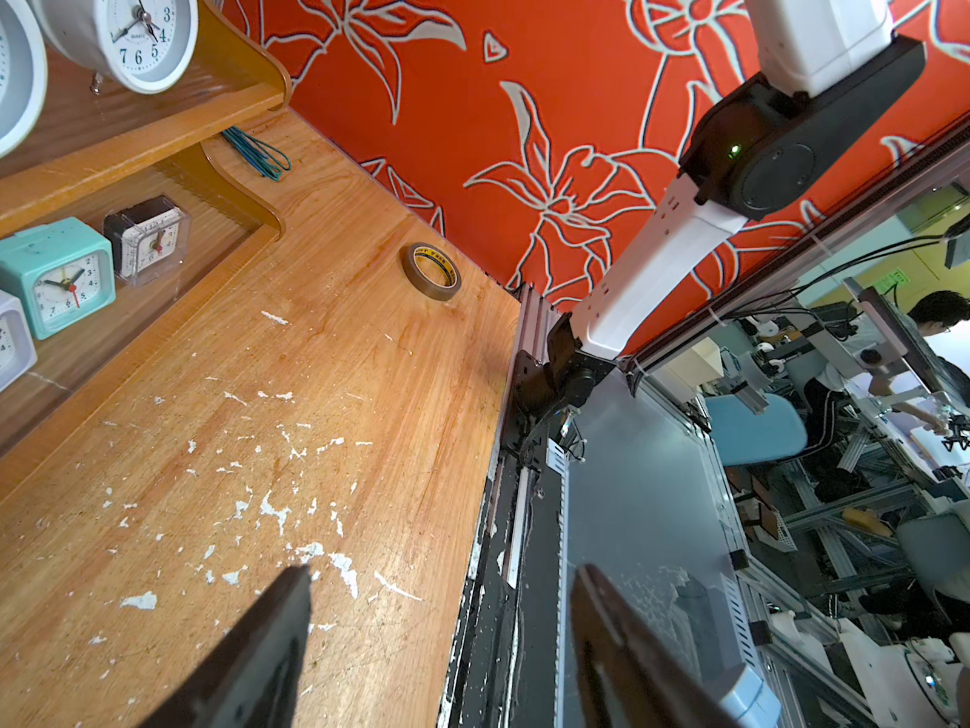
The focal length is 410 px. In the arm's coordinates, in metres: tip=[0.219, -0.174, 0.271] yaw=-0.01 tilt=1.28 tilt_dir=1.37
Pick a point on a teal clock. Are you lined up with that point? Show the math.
Teal clock: pixel (51, 264)
Where the gripper would land if lowered straight down: (216, 699)
Error right in the picture ≈ -0.183 m
Error up in the picture ≈ 0.190 m
Picture right, in the arm's axes = (cos(yaw), sin(yaw)) = (cos(-0.01), sin(-0.01)) = (1.000, -0.010)
Picture up, in the arm's axes = (-sin(yaw), cos(yaw)) = (0.010, 1.000)
Move = error right × picture right + error up × picture up = -0.183 × (1.000, -0.010) + 0.190 × (0.010, 1.000) = (-0.181, 0.192) m
Target = tip + move = (0.219, -0.174) + (-0.181, 0.192) = (0.038, 0.018) m
Length of the move = √((-0.181)² + 0.192²) = 0.264 m
Lined up (within 0.02 m)? 0.264 ≥ 0.02, so no
